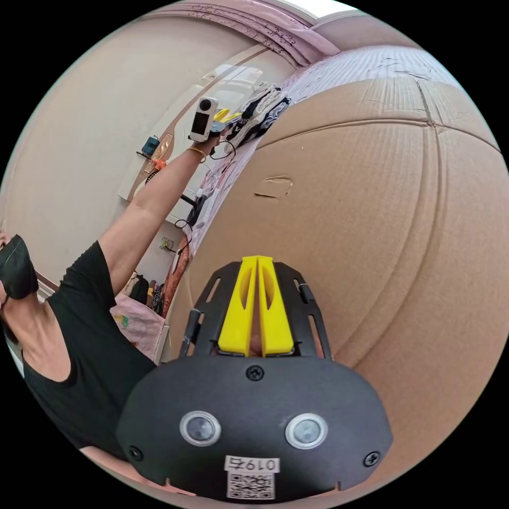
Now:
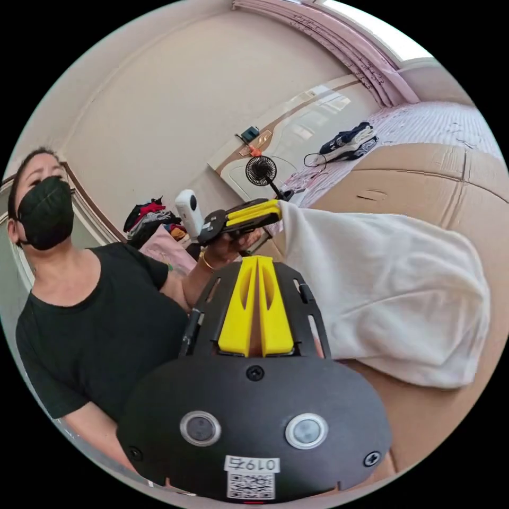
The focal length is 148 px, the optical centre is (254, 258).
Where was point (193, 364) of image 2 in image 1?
on the gripper
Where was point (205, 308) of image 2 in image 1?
on the gripper
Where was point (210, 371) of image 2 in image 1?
on the gripper
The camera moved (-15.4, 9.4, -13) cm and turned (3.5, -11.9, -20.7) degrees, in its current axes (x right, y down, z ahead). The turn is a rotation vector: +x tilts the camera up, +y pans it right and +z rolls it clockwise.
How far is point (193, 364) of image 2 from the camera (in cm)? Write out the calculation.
Same point in image 1: it moves with the camera, so can't triangulate
Depth ≈ 4.5 cm
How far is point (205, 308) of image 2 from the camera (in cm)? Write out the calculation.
Same point in image 1: it moves with the camera, so can't triangulate
Depth ≈ 7.4 cm
